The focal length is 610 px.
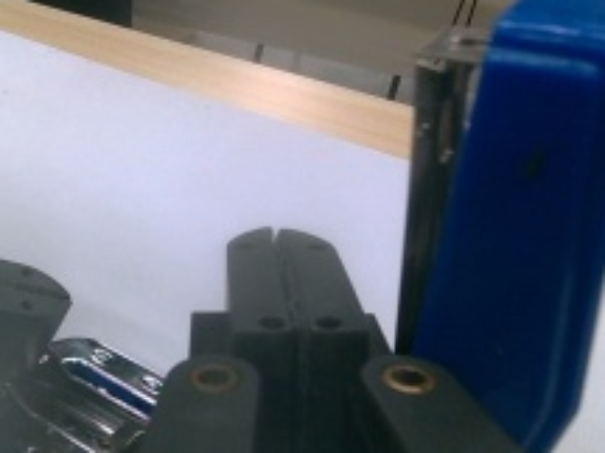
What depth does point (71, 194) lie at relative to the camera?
24.7 cm

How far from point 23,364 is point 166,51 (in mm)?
330

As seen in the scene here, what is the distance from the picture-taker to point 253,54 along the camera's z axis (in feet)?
4.889

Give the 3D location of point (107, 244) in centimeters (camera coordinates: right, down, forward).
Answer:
(-7.4, 0.7, 22.5)

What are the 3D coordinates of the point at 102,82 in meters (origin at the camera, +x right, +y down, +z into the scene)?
(-0.112, -0.081, 0.331)

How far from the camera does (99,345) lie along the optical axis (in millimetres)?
165

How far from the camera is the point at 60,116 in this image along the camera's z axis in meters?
0.298

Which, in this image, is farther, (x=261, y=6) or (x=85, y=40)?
(x=261, y=6)

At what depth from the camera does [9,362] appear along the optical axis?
13.3 centimetres

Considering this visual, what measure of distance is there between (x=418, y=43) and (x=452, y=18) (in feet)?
0.272

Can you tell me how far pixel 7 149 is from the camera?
26.9 centimetres

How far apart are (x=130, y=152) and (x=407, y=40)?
1.162m

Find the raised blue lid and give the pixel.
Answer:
[527,213]

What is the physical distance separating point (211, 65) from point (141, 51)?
0.054 metres

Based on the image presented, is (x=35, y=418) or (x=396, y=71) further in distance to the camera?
(x=396, y=71)

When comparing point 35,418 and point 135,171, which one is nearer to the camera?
point 35,418

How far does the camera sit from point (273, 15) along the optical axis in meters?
1.420

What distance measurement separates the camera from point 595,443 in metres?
0.182
